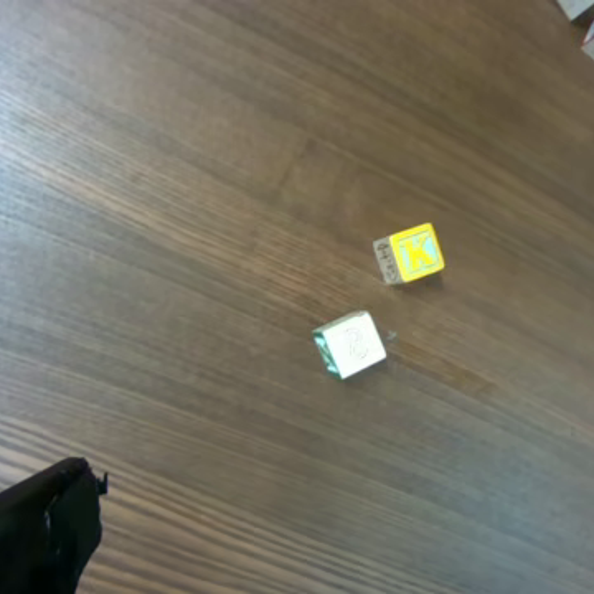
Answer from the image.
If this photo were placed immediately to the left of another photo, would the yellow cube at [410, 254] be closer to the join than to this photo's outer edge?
yes
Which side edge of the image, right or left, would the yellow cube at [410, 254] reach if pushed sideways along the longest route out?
left
